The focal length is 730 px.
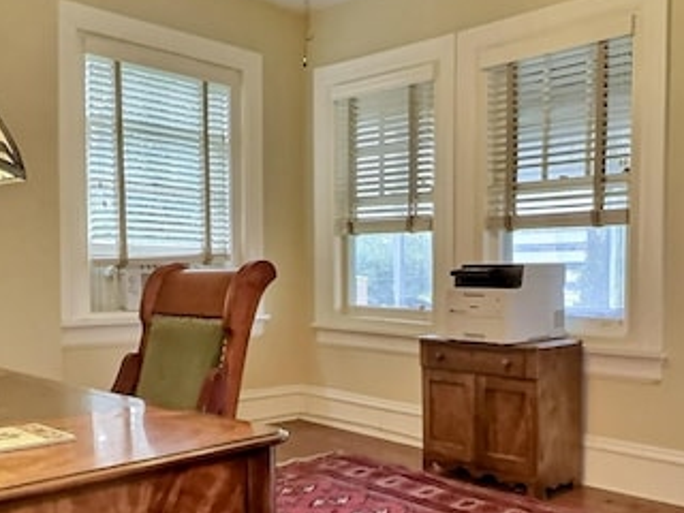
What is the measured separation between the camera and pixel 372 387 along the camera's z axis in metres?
4.60

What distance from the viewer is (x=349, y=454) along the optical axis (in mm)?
4022

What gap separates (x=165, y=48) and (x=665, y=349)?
3.22m

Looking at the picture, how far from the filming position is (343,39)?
16.0 ft

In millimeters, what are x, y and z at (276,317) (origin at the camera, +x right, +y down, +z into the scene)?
(-409, 413, 5000)

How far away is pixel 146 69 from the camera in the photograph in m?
4.48

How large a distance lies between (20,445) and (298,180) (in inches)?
159

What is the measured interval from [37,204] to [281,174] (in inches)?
62.3

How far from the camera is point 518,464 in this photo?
10.6ft

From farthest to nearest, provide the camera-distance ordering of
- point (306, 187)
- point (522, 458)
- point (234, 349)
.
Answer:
point (306, 187), point (522, 458), point (234, 349)

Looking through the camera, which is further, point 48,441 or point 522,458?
point 522,458

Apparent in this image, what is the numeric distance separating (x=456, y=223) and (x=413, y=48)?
1.08 m

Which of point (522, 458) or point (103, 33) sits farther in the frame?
point (103, 33)

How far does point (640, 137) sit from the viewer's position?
3.21 m

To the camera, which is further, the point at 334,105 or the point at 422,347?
the point at 334,105

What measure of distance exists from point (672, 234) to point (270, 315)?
2.72 m

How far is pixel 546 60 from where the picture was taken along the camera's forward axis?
144 inches

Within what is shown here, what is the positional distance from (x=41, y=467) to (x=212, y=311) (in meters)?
0.97

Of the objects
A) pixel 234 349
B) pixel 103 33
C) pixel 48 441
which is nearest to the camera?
pixel 48 441

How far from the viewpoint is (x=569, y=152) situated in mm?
3555

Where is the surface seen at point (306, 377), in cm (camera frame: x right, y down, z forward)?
(-22, 83, 509)

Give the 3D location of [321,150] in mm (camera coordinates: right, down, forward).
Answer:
(-109, -687, 5003)

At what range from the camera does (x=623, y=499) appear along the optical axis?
122 inches
